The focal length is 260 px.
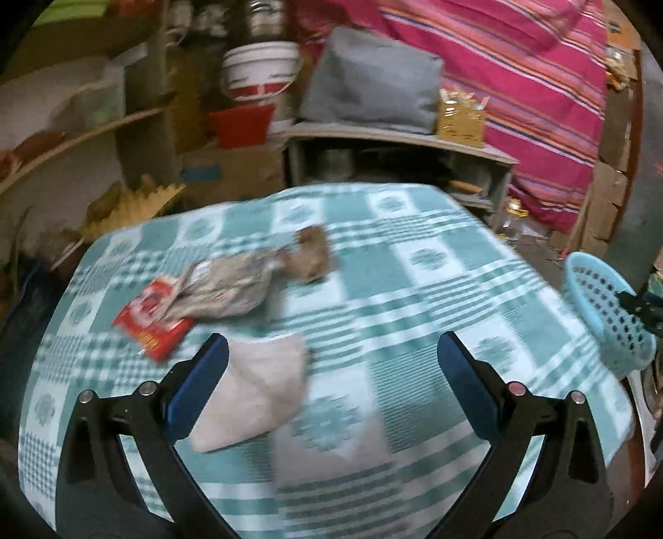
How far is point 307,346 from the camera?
0.695 feet

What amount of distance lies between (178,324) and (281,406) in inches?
5.08

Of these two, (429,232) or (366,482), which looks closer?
(366,482)

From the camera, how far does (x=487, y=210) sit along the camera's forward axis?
80.1 cm

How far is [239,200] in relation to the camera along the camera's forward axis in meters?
0.71

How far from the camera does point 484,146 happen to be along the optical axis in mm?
751

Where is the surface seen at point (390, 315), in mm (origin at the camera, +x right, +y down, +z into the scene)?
(56, 50, 238)

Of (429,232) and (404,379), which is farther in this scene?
(429,232)

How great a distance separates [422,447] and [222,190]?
0.77m

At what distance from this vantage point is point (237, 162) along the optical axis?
0.65 meters

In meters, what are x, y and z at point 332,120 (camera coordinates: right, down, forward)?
(0.002, -0.526, 0.835)

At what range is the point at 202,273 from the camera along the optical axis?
0.837 feet

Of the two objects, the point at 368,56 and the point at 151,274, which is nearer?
the point at 151,274

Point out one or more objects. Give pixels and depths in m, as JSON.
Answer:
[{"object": "red wrapper", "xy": [151, 328], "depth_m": 0.190}]

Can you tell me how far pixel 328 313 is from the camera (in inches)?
9.48

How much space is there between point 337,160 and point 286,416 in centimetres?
82.0

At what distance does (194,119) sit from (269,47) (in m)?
0.37

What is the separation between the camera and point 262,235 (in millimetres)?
349
